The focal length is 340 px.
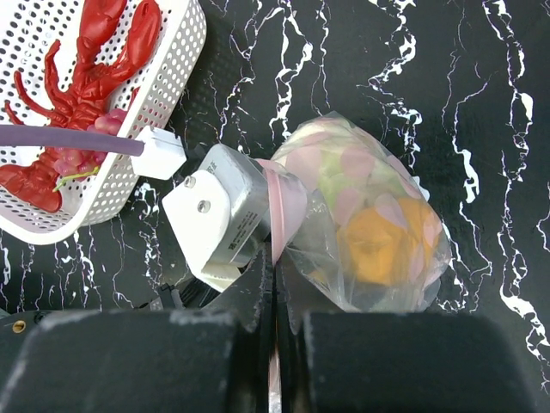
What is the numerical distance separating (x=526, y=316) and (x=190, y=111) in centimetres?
41.6

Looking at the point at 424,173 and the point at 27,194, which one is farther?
the point at 27,194

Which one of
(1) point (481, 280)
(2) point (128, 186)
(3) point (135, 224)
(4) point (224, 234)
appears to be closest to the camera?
(4) point (224, 234)

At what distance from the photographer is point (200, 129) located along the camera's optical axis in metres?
0.407

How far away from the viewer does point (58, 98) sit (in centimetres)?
39.8

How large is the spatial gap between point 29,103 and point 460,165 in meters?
0.499

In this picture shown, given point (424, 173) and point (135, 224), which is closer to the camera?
point (424, 173)

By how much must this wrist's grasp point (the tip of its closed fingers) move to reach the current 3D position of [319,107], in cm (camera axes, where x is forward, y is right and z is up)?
(22.1, 4.7, 13.2)

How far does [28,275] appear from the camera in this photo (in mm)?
467

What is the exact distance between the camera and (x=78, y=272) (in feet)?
1.459

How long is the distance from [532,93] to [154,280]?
0.452m

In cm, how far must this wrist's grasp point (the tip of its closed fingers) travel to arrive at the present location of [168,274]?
29.8

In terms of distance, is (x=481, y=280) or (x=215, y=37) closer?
(x=481, y=280)

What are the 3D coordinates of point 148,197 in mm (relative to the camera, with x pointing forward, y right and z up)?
(422, -163, 16)

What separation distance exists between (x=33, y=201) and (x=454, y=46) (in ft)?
1.624

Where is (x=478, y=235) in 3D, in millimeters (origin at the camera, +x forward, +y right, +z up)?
(323, 194, -24)

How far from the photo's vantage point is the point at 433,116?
339mm

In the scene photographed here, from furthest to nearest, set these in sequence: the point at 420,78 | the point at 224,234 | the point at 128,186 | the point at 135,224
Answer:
the point at 135,224 → the point at 128,186 → the point at 420,78 → the point at 224,234

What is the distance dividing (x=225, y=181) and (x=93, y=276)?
0.383 metres

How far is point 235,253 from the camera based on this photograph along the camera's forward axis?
140mm

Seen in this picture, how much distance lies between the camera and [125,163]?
0.357m

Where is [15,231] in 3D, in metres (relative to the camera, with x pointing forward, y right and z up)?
(0.360, -0.285, -0.023)

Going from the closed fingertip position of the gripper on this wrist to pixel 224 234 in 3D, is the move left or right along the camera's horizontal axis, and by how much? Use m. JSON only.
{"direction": "left", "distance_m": 0.019}

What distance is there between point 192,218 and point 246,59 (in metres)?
0.312

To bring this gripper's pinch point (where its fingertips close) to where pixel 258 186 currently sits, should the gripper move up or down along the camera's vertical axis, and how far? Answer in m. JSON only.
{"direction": "up", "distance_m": 0.029}

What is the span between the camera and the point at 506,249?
316 millimetres

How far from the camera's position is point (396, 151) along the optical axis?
347 millimetres
